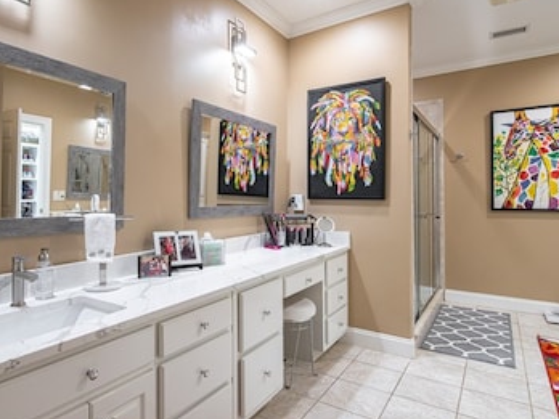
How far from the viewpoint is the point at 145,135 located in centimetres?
197

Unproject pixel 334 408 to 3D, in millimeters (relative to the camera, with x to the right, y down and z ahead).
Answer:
(295, 1165, 2284)

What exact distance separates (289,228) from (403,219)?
0.89 metres

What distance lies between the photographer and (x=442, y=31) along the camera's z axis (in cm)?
369

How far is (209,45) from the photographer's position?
243 centimetres

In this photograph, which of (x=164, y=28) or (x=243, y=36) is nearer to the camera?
(x=164, y=28)

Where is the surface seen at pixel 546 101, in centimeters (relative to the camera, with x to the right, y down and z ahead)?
(273, -115, 422)

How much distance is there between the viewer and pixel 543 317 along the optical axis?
422 centimetres

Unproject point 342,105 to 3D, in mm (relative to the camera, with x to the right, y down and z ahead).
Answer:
(498, -893, 3164)

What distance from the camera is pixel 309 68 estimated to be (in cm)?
335

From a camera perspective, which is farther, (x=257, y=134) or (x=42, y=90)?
(x=257, y=134)

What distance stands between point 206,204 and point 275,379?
3.76 ft

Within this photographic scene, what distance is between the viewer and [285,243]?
10.2ft

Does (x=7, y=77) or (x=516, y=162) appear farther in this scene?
(x=516, y=162)

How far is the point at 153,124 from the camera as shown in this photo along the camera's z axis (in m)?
2.01

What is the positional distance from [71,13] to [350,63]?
7.40ft

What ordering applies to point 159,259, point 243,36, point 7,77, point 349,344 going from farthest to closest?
point 349,344, point 243,36, point 159,259, point 7,77

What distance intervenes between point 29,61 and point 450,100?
4.46 metres

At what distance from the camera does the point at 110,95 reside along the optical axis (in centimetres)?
174

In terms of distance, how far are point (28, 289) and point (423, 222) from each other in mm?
3330

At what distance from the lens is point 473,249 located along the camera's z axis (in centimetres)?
458

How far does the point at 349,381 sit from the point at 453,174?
117 inches

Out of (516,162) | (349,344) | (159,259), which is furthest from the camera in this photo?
(516,162)
